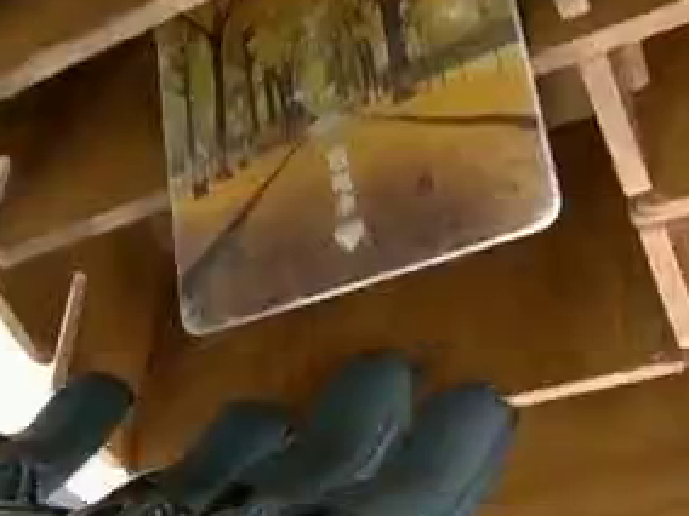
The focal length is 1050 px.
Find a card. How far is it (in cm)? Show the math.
Position in the image: (352, 112)
Opposite edges: (169, 159), (524, 51)
Apparent size = √((524 − 169)² + (159 − 51)²) = 371 px
Physical size ≈ 5.2 cm
Distance = focal length × physical size ÷ apparent size = 1050 × 5.2 ÷ 371 = 14.7 cm
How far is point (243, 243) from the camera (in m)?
0.143
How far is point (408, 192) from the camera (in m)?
0.132
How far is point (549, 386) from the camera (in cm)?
15.6
